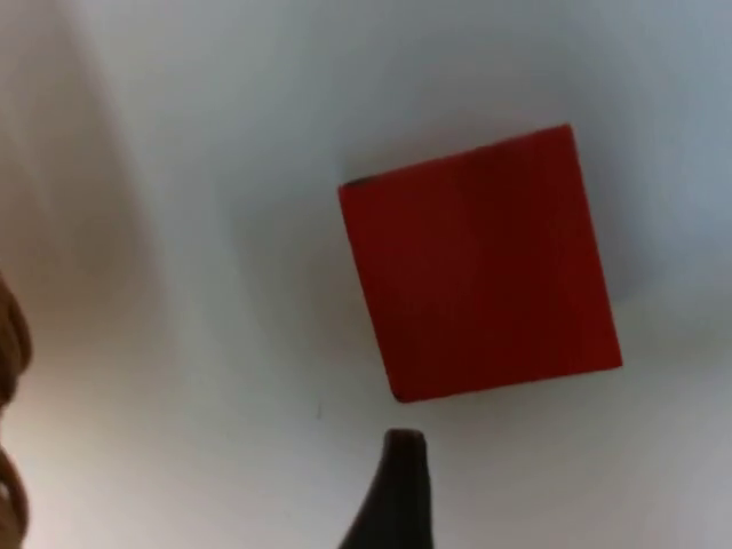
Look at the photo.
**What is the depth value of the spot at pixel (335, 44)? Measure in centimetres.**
Its depth is about 19.1 cm.

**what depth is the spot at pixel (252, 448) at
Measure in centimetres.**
Roughly 22.3 cm from the viewpoint.

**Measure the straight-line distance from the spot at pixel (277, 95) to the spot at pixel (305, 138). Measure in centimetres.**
They're about 1.4 cm apart.

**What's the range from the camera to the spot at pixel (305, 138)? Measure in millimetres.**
The camera is 198 mm from the spot at pixel (305, 138).

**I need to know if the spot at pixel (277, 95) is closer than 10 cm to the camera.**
nope

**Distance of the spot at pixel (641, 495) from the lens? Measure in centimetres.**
Roughly 19.7 cm from the viewpoint.

